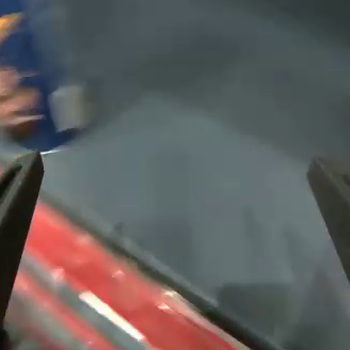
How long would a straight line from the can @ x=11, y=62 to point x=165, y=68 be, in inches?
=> 6.6
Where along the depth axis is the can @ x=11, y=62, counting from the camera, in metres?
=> 0.179
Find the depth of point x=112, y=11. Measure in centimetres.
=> 36.9
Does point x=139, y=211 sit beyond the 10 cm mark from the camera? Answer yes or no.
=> yes
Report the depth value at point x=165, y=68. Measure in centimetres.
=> 32.3
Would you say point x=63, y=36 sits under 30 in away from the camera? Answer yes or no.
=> yes
